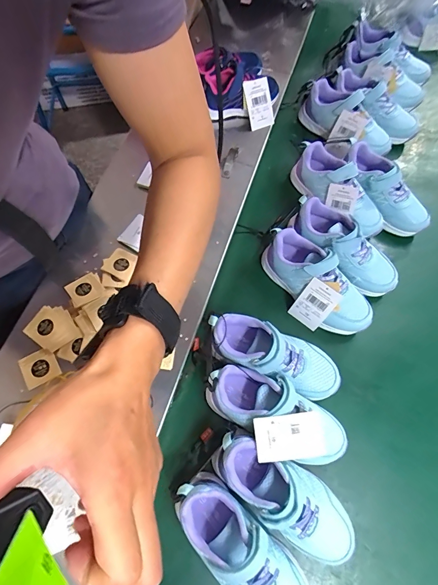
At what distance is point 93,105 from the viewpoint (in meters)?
1.56

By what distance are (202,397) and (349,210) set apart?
0.37 meters

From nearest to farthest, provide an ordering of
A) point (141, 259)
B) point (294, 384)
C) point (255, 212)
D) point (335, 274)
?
1. point (141, 259)
2. point (294, 384)
3. point (335, 274)
4. point (255, 212)

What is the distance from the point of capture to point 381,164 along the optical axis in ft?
1.83

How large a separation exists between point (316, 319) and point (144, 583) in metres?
0.39

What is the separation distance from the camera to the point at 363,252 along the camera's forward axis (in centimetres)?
50.9

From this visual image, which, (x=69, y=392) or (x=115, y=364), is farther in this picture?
(x=115, y=364)

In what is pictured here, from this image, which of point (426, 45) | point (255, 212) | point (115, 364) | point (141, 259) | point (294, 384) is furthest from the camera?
point (426, 45)

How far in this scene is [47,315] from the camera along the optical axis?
467 mm

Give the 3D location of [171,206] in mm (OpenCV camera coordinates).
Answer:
(-38, -70, 274)

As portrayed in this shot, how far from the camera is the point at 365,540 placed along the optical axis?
416 mm

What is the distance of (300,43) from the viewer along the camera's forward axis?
78.4 centimetres

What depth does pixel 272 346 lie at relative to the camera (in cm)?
42.0

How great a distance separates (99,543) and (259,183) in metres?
0.57

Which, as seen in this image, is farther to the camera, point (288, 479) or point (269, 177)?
point (269, 177)

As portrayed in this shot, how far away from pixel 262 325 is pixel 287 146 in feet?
1.30

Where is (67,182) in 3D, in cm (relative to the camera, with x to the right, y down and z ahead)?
(-20.7, -15.0, 46.0)

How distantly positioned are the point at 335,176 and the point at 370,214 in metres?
0.09

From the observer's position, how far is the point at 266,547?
35.4 cm

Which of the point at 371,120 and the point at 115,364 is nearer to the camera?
the point at 115,364

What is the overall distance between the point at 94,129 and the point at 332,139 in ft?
4.42

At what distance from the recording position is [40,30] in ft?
0.62

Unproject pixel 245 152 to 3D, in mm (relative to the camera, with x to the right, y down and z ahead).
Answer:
(47, -253, 610)
